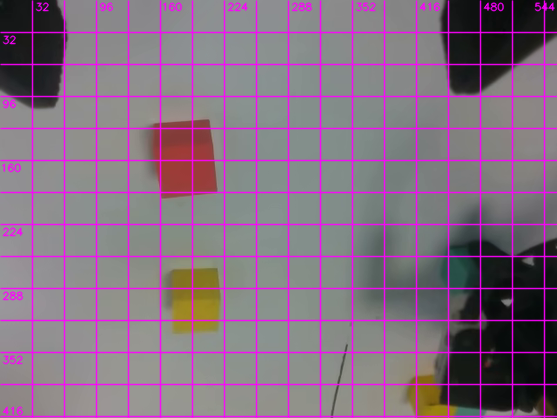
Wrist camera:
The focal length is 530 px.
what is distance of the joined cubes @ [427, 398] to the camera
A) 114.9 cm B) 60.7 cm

B)

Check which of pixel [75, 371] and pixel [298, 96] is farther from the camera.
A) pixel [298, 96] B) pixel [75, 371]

B)

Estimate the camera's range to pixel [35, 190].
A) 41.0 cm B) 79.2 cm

A)

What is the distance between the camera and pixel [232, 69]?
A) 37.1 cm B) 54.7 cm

A)

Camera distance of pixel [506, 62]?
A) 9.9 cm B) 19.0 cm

A)

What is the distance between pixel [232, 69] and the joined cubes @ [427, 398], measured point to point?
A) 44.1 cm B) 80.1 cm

A)

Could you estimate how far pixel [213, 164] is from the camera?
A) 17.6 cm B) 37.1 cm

B)

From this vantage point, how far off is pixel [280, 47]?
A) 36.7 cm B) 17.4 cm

A)

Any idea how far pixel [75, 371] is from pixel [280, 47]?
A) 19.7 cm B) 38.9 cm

B)

